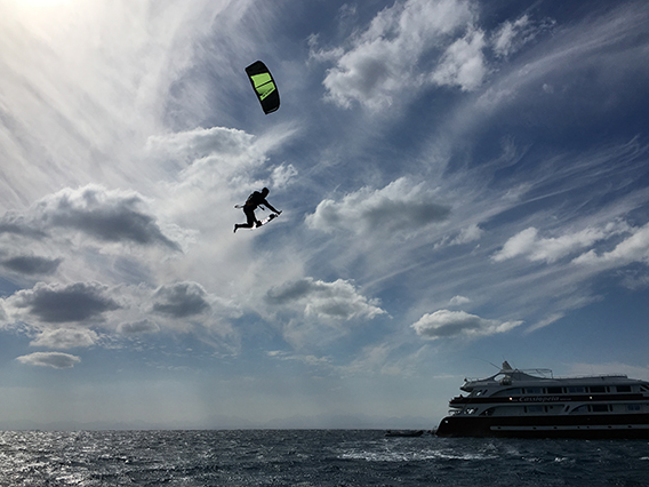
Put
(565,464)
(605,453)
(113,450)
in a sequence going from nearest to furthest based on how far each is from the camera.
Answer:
1. (565,464)
2. (605,453)
3. (113,450)

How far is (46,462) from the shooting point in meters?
42.2

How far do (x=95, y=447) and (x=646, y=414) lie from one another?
84.8 meters

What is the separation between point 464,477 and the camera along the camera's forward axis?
27.0m

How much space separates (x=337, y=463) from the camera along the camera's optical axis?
3668 centimetres

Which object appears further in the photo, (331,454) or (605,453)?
(331,454)

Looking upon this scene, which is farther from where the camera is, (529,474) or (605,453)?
(605,453)

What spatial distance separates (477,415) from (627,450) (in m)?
18.7

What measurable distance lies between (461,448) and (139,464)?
34.9m

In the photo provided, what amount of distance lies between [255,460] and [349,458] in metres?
9.53

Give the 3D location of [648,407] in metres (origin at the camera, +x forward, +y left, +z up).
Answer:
(53.56, -42.34, -21.36)

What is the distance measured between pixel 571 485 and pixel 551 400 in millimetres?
36717

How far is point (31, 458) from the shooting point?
47243 mm

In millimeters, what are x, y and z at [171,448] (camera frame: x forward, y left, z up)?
(63250, 23770, -31852)

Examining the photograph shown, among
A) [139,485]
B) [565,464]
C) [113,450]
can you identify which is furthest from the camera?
[113,450]

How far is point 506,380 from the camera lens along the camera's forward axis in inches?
2310

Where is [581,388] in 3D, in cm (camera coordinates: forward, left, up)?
(5593, -3504, -1967)

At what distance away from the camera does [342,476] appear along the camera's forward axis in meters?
28.4

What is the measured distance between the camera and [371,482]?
83.1ft

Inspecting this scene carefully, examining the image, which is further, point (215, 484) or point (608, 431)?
point (608, 431)

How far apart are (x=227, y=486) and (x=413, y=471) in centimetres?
1374

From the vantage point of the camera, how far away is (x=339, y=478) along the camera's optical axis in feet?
89.7

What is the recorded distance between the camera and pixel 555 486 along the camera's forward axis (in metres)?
23.8
